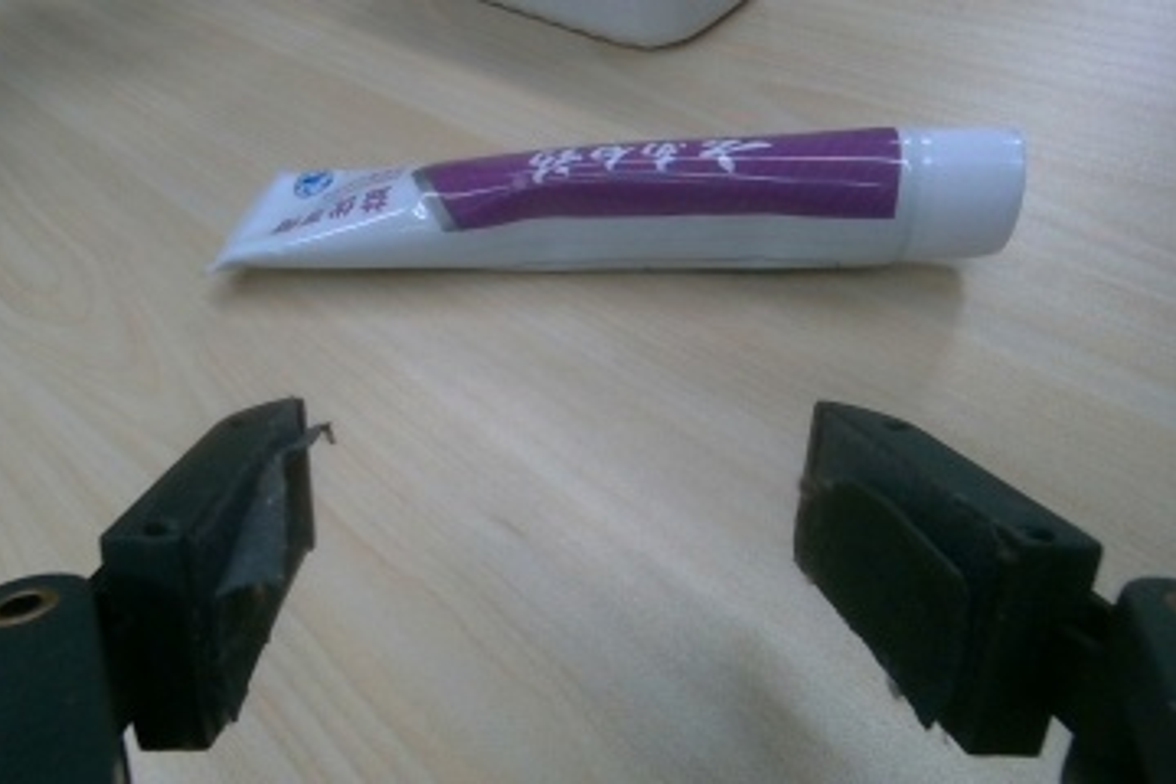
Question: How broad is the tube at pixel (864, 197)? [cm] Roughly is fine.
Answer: Something like 3cm.

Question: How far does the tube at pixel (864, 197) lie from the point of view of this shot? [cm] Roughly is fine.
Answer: It's about 15cm away.

